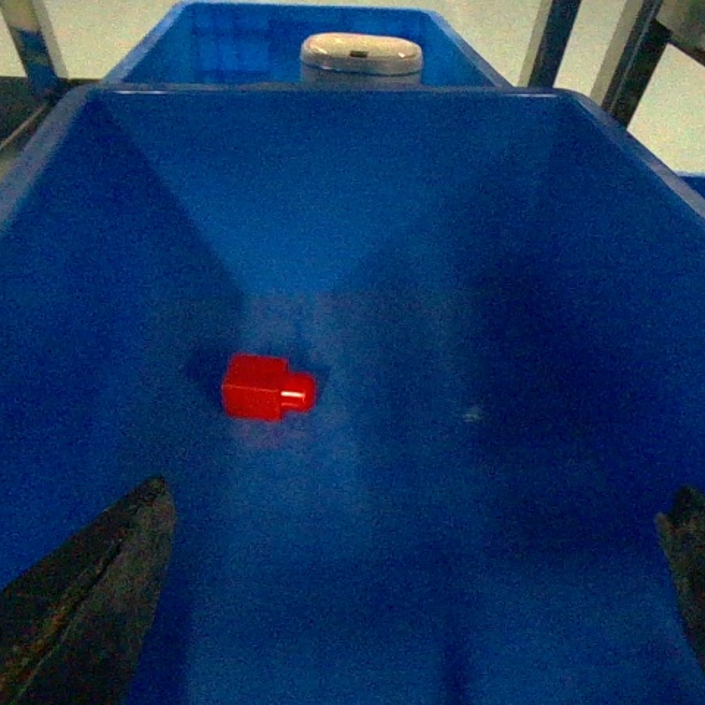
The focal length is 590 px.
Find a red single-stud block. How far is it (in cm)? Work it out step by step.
Pixel: (262, 388)
Opposite edges: (222, 384), (314, 393)
Span in the image = sqrt((314 - 222)^2 + (393 - 384)^2) = 92 px
True span: about 6.1 cm
Distance from the camera = focal length * true span / span in the image = 590 * 6.1 / 92 = 39.1 cm
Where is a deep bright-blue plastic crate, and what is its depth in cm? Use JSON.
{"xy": [206, 43], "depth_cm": 76.1}
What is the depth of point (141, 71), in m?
0.510
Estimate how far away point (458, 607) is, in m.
0.316
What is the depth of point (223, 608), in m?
0.310
